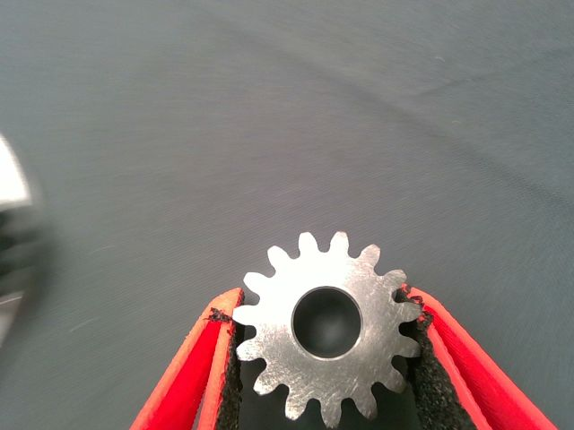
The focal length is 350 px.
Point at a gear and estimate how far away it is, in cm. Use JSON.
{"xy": [347, 375], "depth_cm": 7.1}
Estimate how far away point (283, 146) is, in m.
0.125
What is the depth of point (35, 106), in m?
0.131
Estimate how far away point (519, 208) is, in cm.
11.7
